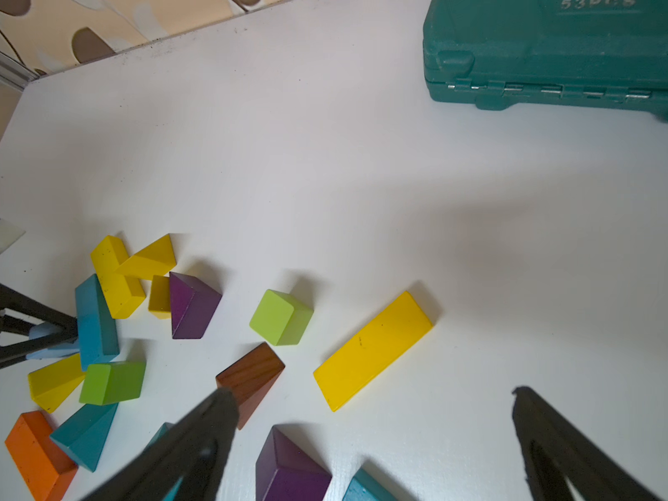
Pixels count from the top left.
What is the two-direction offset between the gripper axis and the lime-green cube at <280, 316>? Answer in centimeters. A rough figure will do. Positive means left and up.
+7, -5

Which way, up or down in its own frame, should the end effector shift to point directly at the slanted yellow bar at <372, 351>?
down

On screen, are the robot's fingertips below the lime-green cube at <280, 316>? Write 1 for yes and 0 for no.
1

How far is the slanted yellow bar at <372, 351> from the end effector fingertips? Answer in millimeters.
105

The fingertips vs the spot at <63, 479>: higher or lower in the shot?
higher

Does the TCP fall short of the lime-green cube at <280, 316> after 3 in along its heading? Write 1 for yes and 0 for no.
1

